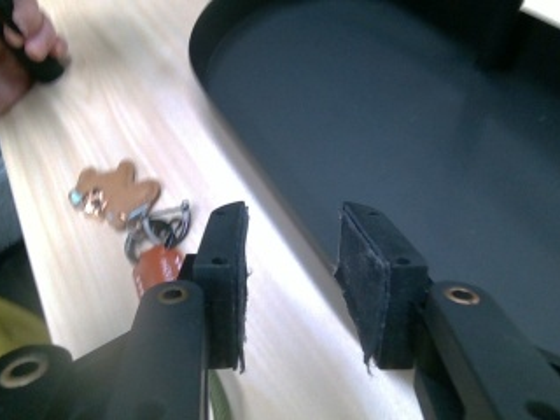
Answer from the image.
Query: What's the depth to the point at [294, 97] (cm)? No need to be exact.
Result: 23 centimetres.
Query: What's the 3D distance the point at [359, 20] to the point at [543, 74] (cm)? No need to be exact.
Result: 11 centimetres.
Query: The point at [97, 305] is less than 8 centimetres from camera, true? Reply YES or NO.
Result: NO.
